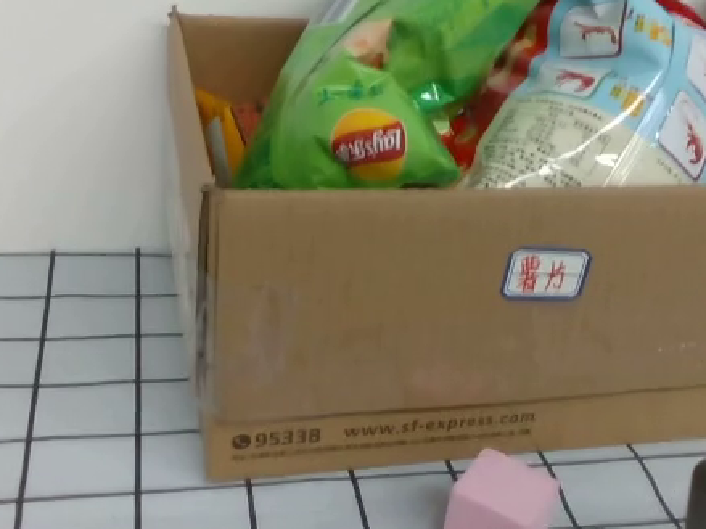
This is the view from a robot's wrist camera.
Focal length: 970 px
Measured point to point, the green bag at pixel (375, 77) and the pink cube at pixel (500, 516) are 18.6cm apart.
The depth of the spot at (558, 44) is 47.8cm.
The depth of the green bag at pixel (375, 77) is 39.7cm.
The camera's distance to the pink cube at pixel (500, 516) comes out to 39.3cm.
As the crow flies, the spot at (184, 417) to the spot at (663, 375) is 23.4cm.
